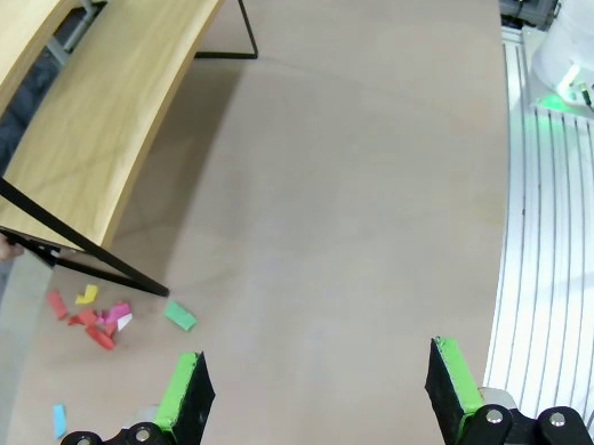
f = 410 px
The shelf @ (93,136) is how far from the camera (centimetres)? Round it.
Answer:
Roughly 42 centimeters.
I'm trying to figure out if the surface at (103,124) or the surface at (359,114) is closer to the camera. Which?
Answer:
The surface at (103,124).
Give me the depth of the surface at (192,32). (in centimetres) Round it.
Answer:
Roughly 46 centimeters.
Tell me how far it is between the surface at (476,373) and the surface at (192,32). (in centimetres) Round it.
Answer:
Roughly 52 centimeters.
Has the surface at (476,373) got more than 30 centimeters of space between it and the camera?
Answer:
Yep.
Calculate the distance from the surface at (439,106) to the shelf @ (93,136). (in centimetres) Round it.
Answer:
Roughly 46 centimeters.
